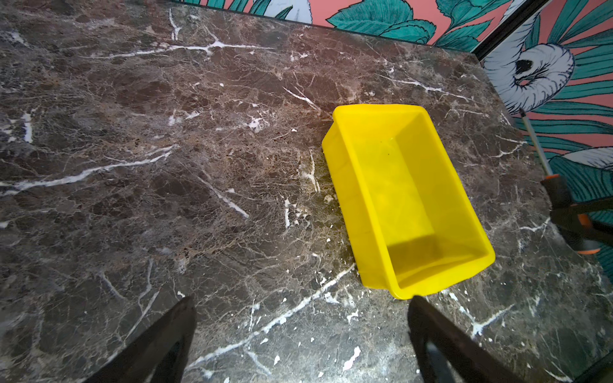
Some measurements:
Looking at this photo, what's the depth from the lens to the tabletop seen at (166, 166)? 11.0 in, roughly.
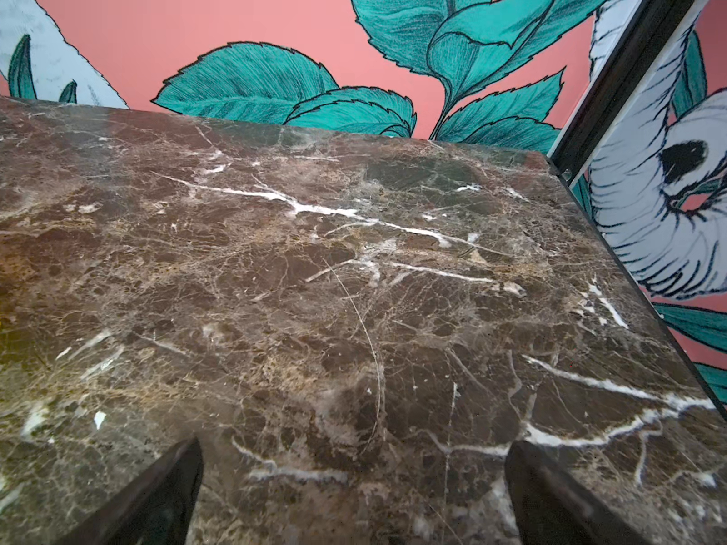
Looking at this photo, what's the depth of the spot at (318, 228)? 10.1 in, roughly.
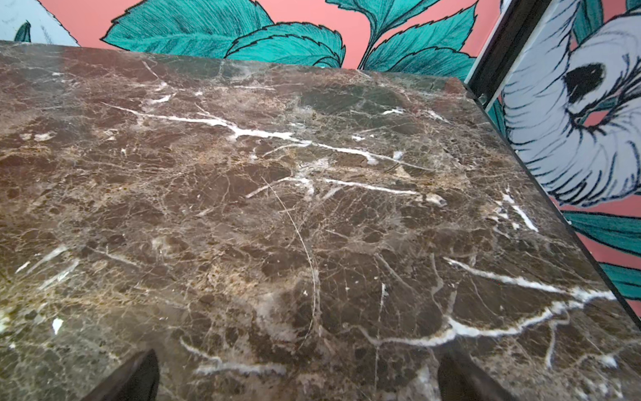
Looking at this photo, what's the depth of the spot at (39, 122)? 9.4 in, roughly.
